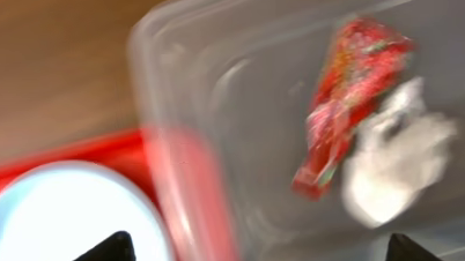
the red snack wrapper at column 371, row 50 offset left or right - 3.3 in right.
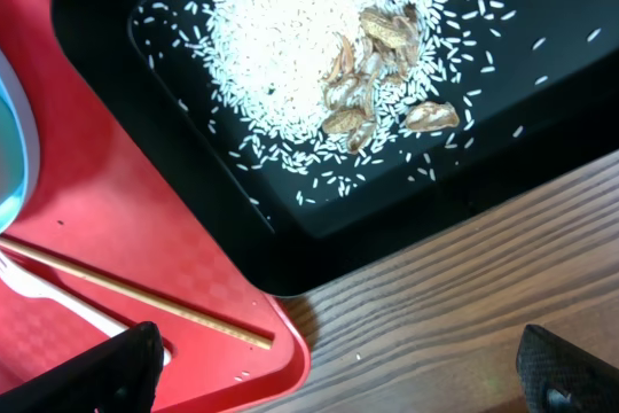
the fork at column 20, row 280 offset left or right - 9.4 in left.
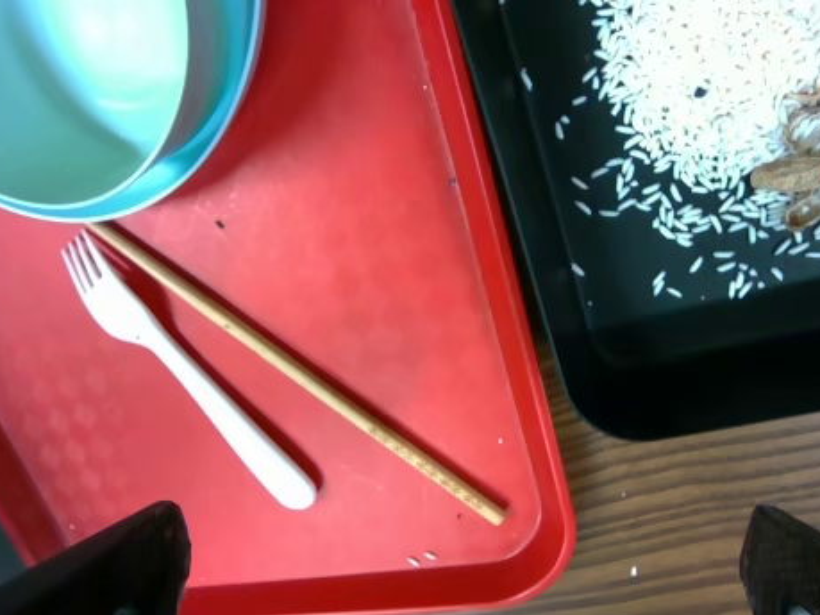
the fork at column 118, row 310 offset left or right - 5.9 in left.
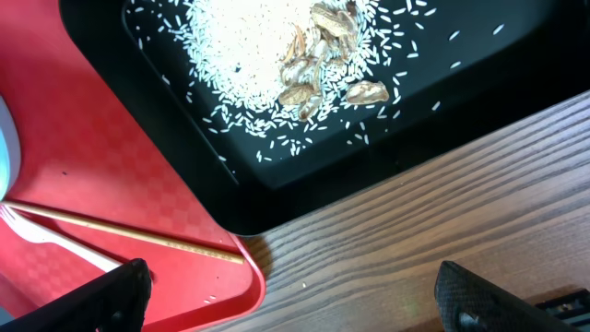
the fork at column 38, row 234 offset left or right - 9.8 in left.
